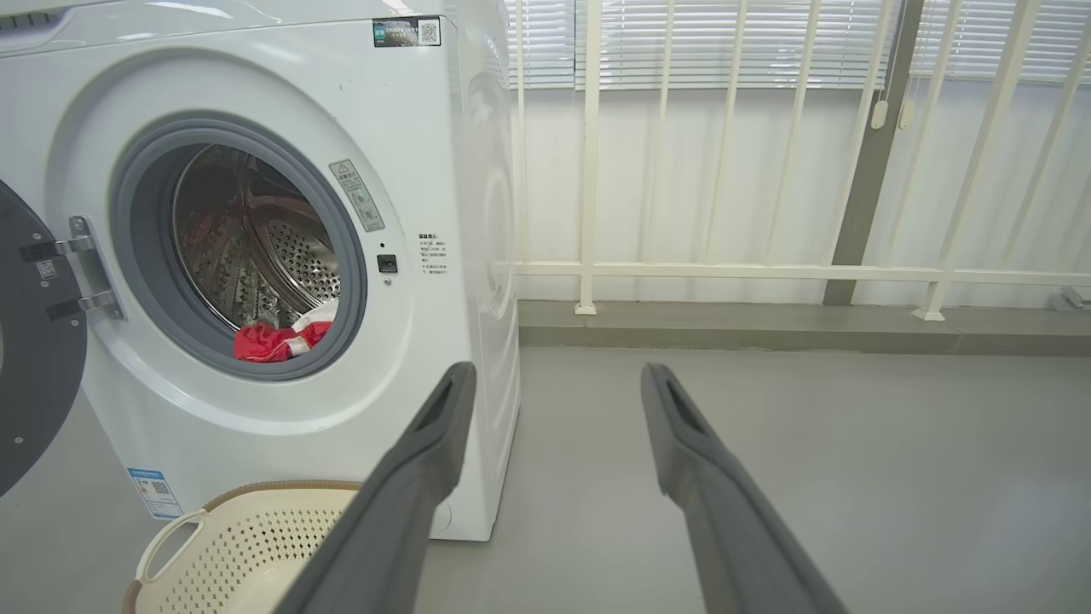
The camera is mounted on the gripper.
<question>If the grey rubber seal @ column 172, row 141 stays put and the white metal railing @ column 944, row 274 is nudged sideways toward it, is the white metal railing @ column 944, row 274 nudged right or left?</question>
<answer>Left</answer>
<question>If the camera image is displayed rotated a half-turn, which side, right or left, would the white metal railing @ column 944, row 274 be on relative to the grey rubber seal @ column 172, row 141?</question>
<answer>Left</answer>
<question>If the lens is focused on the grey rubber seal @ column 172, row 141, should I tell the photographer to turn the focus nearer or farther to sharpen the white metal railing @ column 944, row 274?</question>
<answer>Farther</answer>
